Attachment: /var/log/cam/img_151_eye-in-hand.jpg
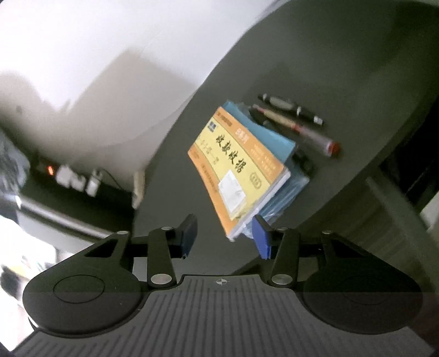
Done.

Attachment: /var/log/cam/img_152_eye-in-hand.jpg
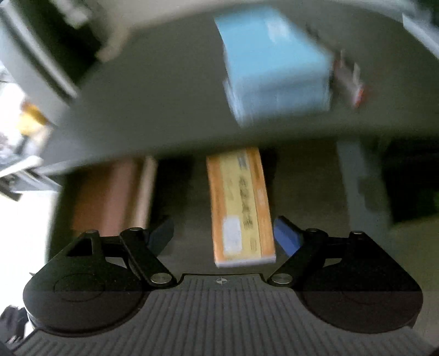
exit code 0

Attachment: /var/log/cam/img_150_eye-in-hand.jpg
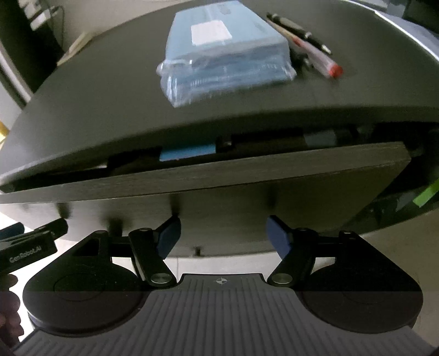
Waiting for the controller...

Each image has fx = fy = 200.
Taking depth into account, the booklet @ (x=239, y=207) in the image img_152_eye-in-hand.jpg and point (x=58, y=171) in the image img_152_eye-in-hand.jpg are 29 centimeters apart.
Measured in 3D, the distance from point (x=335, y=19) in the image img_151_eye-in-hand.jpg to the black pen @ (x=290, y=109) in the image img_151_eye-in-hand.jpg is 16 centimeters.
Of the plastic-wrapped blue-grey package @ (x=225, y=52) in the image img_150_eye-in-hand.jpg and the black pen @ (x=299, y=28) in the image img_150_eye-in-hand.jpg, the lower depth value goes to the plastic-wrapped blue-grey package.
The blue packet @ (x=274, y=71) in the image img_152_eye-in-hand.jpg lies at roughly 15 centimeters from the camera.
